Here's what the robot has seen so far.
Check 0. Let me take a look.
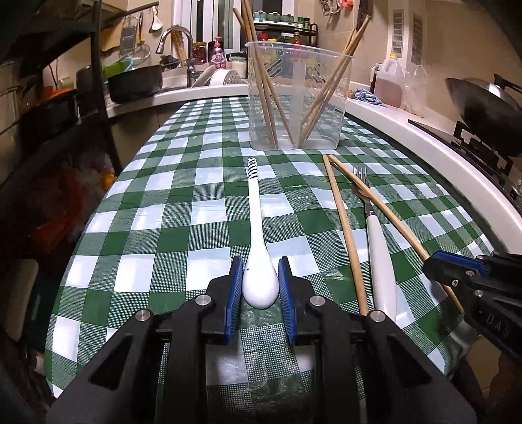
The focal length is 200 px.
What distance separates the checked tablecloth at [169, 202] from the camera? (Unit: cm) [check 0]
17.9 cm
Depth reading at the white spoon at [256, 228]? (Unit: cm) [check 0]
14.9 cm
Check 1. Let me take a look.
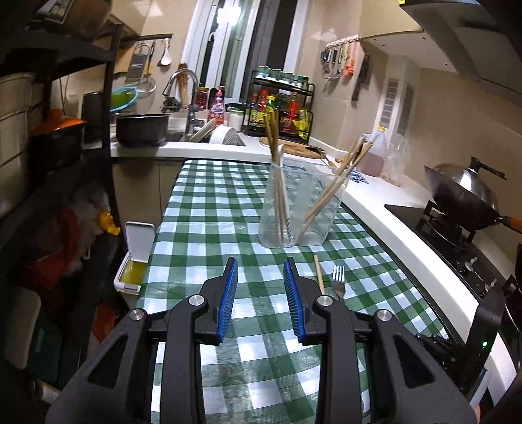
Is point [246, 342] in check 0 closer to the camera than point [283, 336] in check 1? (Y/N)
Y
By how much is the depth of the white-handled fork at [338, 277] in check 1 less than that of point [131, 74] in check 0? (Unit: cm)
10.8 cm
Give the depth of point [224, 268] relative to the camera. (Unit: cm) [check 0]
12.9 cm
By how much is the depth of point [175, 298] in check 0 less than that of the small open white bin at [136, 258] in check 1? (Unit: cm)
71.7 cm
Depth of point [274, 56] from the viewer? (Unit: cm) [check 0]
19.1 cm
